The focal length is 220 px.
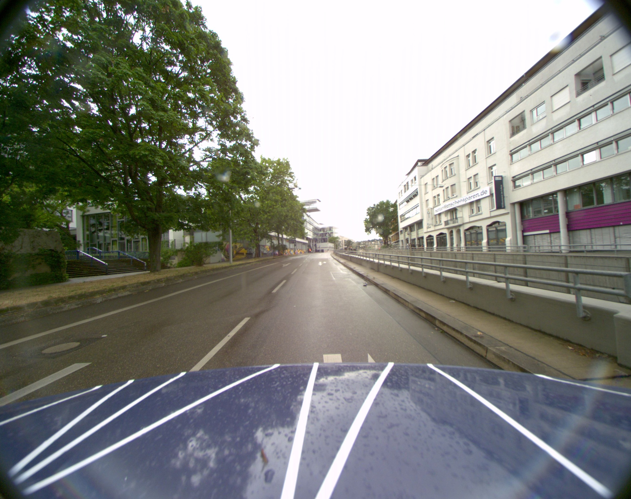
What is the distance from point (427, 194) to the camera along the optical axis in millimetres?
44305

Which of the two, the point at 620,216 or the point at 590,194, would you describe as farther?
the point at 590,194

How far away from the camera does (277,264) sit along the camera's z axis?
23817 millimetres

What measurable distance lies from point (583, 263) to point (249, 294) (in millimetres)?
13977

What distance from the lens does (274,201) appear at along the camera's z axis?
25.9 metres

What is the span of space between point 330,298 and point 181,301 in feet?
17.7

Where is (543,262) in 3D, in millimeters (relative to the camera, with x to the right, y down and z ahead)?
(11284, 495, 11026)

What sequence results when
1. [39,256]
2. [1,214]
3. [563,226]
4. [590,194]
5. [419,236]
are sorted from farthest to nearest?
[419,236]
[590,194]
[563,226]
[39,256]
[1,214]

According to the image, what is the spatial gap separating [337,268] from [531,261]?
37.1 ft

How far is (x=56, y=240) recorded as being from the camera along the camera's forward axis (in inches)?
580

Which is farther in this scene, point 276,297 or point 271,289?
point 271,289

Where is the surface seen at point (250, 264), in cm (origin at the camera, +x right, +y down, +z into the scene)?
(-710, 134, 2382)

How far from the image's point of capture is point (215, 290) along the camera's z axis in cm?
1006

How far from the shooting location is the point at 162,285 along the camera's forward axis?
10731 mm

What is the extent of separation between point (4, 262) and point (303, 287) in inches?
667

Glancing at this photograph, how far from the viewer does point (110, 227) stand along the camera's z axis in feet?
128

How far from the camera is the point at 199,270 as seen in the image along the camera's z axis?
632 inches

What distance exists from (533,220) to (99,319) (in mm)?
34768

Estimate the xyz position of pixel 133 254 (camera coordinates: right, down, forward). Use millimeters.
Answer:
(-20487, 252, 24777)

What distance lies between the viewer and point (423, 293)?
6810mm

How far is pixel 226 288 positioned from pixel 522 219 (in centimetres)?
3185

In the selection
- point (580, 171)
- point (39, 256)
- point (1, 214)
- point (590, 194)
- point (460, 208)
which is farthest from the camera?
point (460, 208)

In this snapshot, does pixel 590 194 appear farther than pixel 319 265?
Yes
